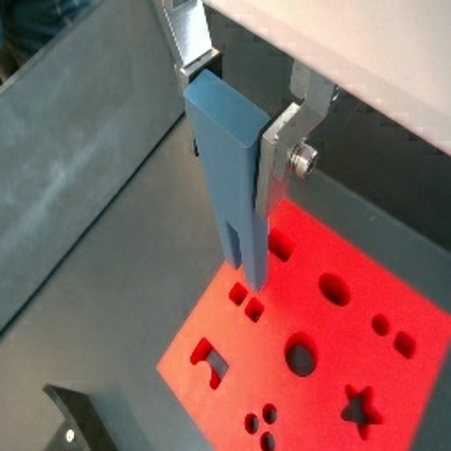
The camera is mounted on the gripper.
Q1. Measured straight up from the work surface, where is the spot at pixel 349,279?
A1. About 0.050 metres

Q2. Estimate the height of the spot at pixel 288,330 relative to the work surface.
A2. About 0.050 metres

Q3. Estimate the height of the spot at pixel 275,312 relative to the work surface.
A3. About 0.050 metres

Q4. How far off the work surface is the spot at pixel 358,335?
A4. About 0.050 metres

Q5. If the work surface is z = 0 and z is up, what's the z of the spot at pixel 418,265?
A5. About 0.000 metres

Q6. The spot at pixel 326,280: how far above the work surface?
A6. About 0.037 metres

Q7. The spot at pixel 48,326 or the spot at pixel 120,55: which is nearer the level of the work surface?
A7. The spot at pixel 48,326

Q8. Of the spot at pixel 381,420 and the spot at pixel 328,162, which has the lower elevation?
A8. The spot at pixel 328,162

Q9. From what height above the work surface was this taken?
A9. About 0.368 metres

